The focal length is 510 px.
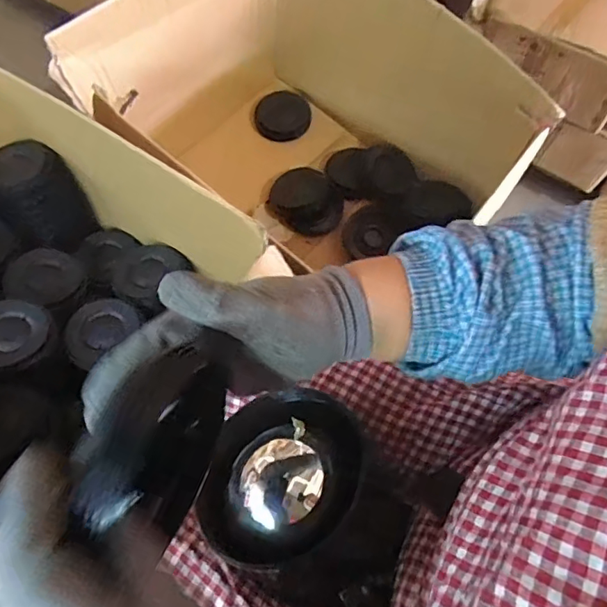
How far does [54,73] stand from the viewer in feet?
2.71

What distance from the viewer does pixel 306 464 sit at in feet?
1.25

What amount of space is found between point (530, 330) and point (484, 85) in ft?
2.90

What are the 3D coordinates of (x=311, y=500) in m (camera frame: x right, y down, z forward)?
(0.005, 0.143, 0.371)

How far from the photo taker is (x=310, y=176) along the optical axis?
42.15 inches

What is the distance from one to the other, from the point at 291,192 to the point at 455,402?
0.75 metres

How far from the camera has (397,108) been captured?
116.7 centimetres

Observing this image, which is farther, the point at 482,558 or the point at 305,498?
the point at 305,498

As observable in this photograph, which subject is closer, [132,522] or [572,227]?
[132,522]

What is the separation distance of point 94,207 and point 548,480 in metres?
0.89

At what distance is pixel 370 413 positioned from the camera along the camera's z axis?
0.42m

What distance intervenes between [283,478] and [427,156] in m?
1.08

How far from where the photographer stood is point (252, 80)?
1.14m

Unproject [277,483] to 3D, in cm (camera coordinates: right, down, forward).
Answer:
(-1.9, 13.2, 37.4)

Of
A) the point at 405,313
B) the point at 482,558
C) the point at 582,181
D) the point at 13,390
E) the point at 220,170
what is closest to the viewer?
the point at 482,558

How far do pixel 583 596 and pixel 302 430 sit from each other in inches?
8.35

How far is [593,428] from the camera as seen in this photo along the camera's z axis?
24.8cm

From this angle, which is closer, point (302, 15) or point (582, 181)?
point (302, 15)

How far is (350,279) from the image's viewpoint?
31.2 centimetres

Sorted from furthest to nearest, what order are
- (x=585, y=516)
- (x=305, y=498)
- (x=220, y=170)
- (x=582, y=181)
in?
1. (x=582, y=181)
2. (x=220, y=170)
3. (x=305, y=498)
4. (x=585, y=516)

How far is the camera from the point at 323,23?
99.2 cm

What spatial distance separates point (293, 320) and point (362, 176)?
2.803ft

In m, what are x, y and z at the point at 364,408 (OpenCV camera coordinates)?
(0.051, 0.087, 0.427)
